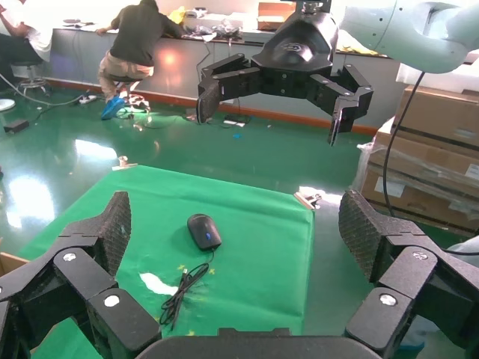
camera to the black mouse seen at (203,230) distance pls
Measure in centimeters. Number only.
71.7
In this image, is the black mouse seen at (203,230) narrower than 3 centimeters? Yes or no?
no
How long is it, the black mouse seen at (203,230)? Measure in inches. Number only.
3.6
